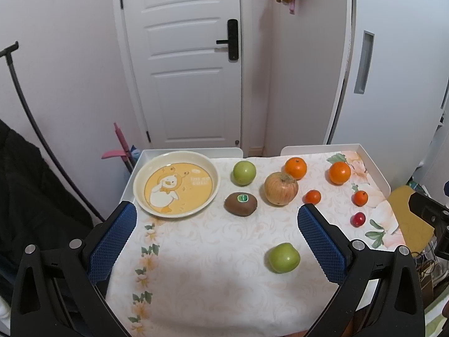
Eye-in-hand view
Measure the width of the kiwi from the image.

about 6.5 centimeters

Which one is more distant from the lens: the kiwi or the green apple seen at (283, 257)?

the kiwi

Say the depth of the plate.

about 43.6 centimeters

